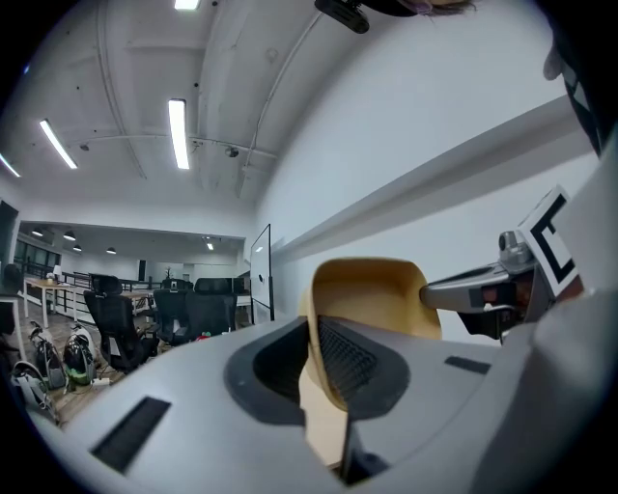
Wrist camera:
How much farther the point at (x=224, y=292) is than the point at (x=349, y=222) from the camera: 36 cm.
The point at (x=356, y=142) has a depth from the camera of 77 cm.
The range from the camera to the point at (x=193, y=334) is 102 cm.
Comparing the point at (x=416, y=243) and the point at (x=188, y=308), the smaller distance from the camera belongs to the point at (x=416, y=243).
The photo places the point at (x=259, y=143) at a depth of 195 cm.
Between the point at (x=193, y=334) and the point at (x=188, y=308), the distance is 25 cm.
The segment joining the point at (x=416, y=243) and the point at (x=356, y=142) has a length of 70 cm.
The estimated distance from the point at (x=349, y=222) to the point at (x=224, y=292) is 140 cm.
